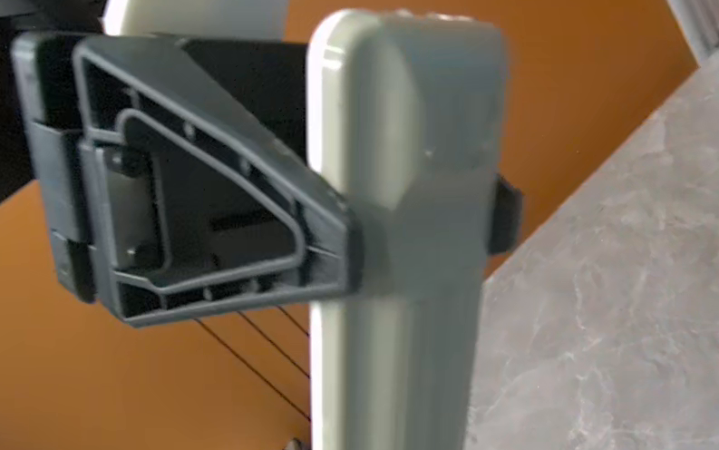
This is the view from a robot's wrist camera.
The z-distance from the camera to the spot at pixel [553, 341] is 20.8 in.
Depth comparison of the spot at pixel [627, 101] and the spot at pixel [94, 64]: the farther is the spot at pixel [627, 101].
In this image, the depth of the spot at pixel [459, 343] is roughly 6.1 in.
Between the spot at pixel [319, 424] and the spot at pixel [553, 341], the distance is 16.7 in.
